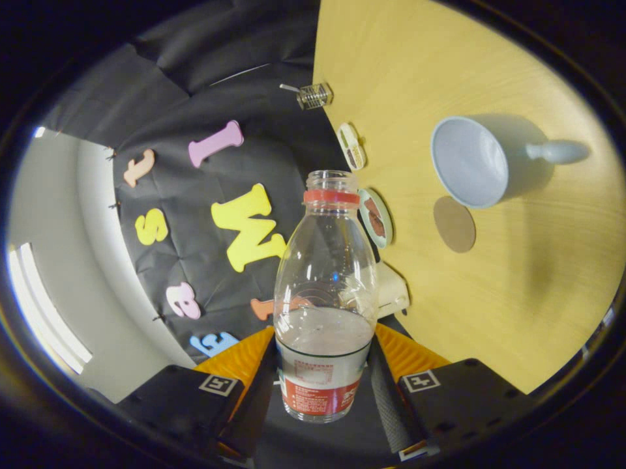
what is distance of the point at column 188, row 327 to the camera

Roughly 39in.

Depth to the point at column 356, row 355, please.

Roughly 4in.

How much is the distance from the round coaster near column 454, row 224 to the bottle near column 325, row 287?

Roughly 11in.

